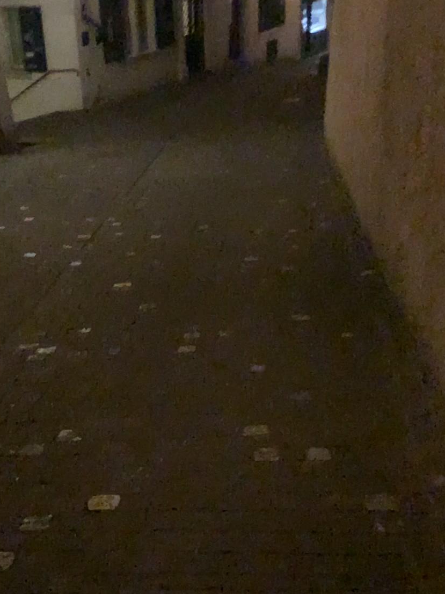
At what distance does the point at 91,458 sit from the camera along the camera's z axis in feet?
10.2

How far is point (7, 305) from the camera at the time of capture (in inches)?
194

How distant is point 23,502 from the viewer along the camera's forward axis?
2793 mm

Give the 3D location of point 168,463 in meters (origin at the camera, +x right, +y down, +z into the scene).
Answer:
(-0.19, 0.59, 3.03)

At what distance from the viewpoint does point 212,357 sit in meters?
4.02

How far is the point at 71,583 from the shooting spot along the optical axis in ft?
7.71

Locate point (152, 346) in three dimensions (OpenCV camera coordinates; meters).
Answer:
(-0.35, 0.24, 4.22)

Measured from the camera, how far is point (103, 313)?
4.74 metres

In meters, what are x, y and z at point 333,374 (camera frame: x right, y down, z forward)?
(0.48, 0.33, 3.74)

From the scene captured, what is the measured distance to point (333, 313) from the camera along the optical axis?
14.8 ft

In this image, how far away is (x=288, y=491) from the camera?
9.20 ft

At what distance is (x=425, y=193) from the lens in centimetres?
355
